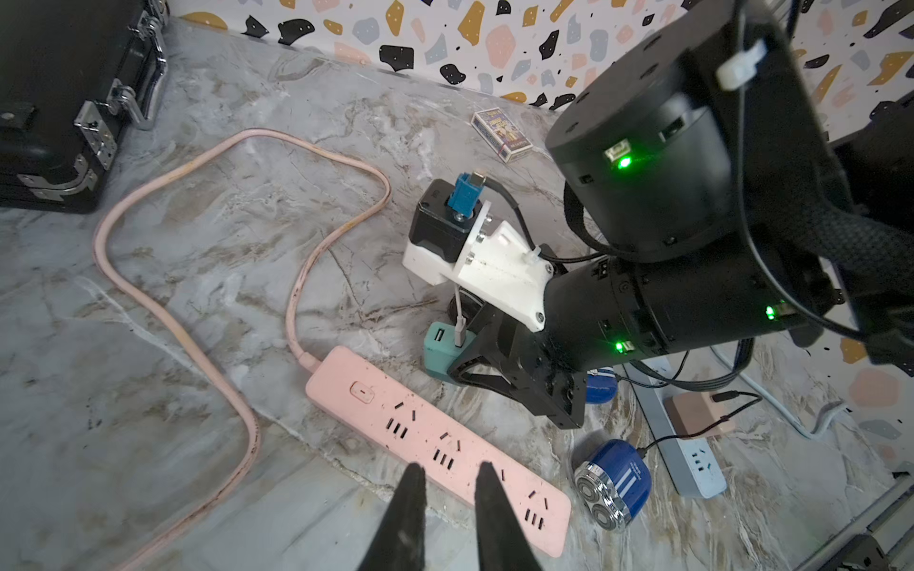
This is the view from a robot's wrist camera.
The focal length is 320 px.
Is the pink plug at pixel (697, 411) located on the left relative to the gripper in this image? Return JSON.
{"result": false}
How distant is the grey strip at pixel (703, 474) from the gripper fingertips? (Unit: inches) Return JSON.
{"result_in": 14}
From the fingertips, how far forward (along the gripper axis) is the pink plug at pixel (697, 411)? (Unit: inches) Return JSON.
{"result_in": 7}
